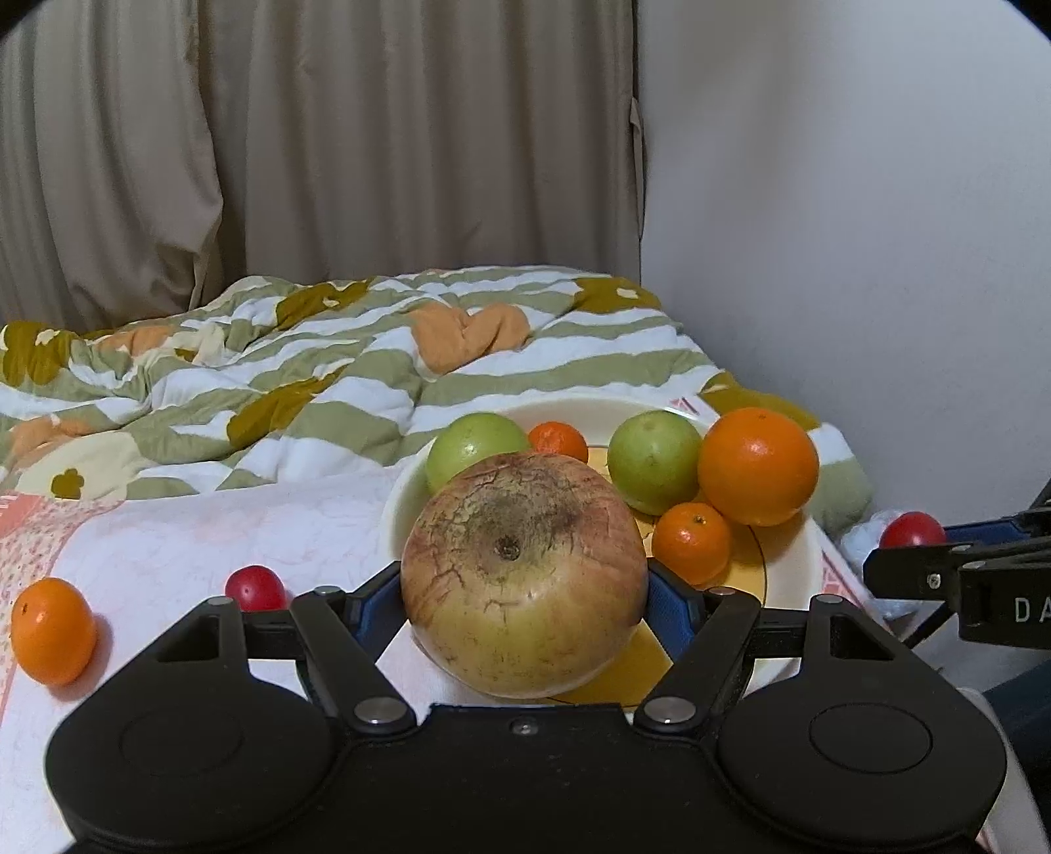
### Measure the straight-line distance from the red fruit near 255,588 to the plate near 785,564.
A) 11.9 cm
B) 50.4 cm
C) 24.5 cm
C) 24.5 cm

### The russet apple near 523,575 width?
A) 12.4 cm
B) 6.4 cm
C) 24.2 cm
B) 6.4 cm

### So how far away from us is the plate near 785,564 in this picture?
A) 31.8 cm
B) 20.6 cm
B) 20.6 cm

